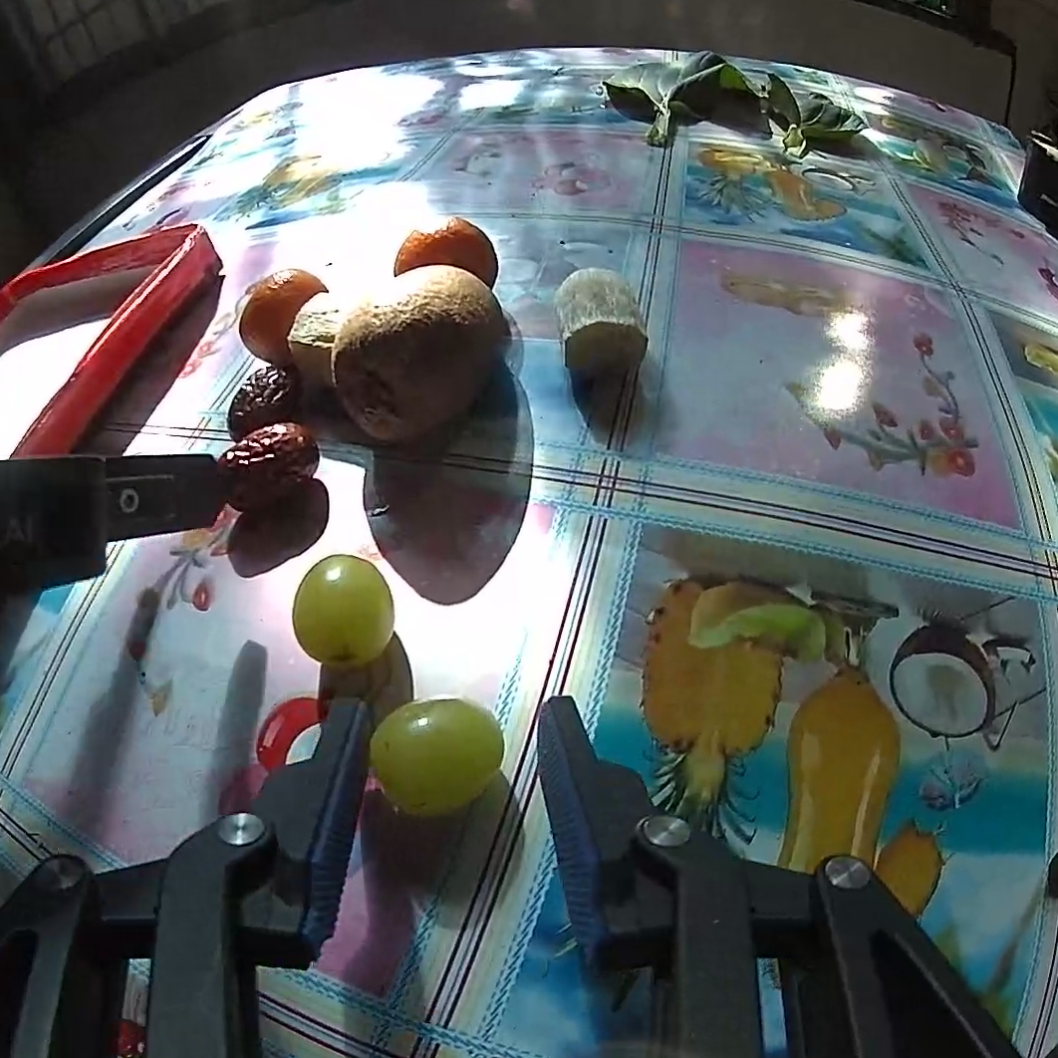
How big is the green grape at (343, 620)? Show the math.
Physical size: about 2.5 cm
Edges: (343, 555), (343, 665)
Size in the image = 665 - 555 = 110 px
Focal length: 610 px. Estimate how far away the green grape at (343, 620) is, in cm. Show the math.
Depth = focal length * physical size / size in the image = 610 * 2.5 / 110 = 13.9 cm
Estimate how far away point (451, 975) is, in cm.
10.2
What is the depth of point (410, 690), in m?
0.140
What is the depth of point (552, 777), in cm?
10.1
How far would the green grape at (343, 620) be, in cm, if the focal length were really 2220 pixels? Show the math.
Depth = focal length * physical size / size in the image = 2220 * 2.5 / 110 = 50.5 cm
